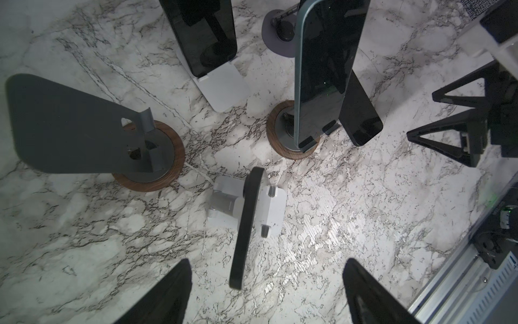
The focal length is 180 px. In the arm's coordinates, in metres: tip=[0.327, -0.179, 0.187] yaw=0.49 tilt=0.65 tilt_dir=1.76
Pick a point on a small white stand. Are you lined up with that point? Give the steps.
Small white stand: at (224, 88)
Going straight down, the gripper lands at: (237, 222)
Offset right in the picture ≈ -0.025 m
Offset up in the picture ≈ 0.190 m
Picture right, in the arm's axes = (cos(yaw), sin(yaw)) = (cos(0.49), sin(0.49)) = (0.882, 0.471)
Picture up, in the arm's axes = (-sin(yaw), cos(yaw)) = (-0.471, 0.882)
Move = offset right * picture right + offset up * picture up = -0.025 * (0.882, 0.471) + 0.190 * (-0.471, 0.882) = (-0.112, 0.156) m
New position = tip + move = (0.327, -0.179) + (-0.112, 0.156) = (0.215, -0.023) m
Distance to move = sqrt((-0.112)^2 + 0.156^2) = 0.192 m
Lined up (within 0.02 m)? 0.192 >= 0.02, so no
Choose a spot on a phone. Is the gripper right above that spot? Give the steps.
Phone: at (200, 20)
Going straight down, the gripper lands at: (237, 222)
Offset right in the picture ≈ -0.051 m
Offset up in the picture ≈ 0.212 m
Picture right, in the arm's axes = (cos(yaw), sin(yaw)) = (cos(0.49), sin(0.49)) = (0.882, 0.471)
Picture up, in the arm's axes = (-sin(yaw), cos(yaw)) = (-0.471, 0.882)
Move = offset right * picture right + offset up * picture up = -0.051 * (0.882, 0.471) + 0.212 * (-0.471, 0.882) = (-0.145, 0.163) m
New position = tip + move = (0.327, -0.179) + (-0.145, 0.163) = (0.182, -0.016) m
Distance to move = sqrt((-0.145)^2 + 0.163^2) = 0.218 m
Lined up (within 0.02 m)? 0.218 >= 0.02, so no
